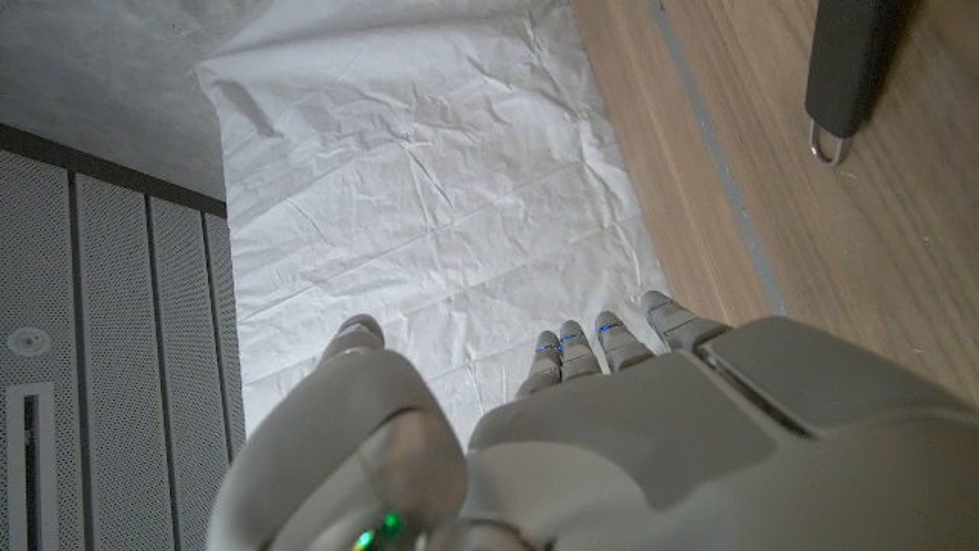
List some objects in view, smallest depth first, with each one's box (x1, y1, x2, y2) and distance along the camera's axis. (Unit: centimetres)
black handled utensil: [806, 0, 910, 167]; 13.2 cm
white crumpled sheet: [197, 0, 665, 442]; 63.5 cm

